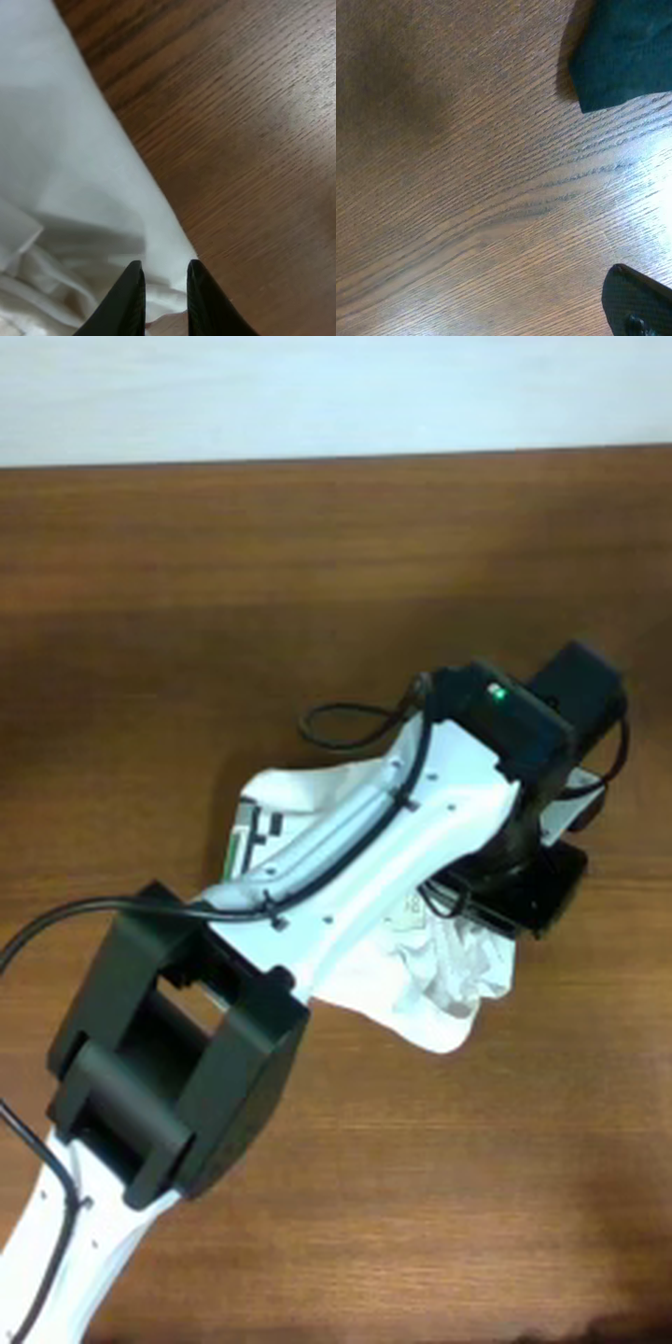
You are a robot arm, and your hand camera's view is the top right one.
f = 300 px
**Ignoring left-right and up-down, how far ahead of the fingers along the gripper's pointing direction is the dark slate garment located at (660, 46) (mm)?**
80 mm.

**Where does the dark slate garment located at (660, 46) sit laterally compared with the fingertips (mm)?**
Right: 92 mm.

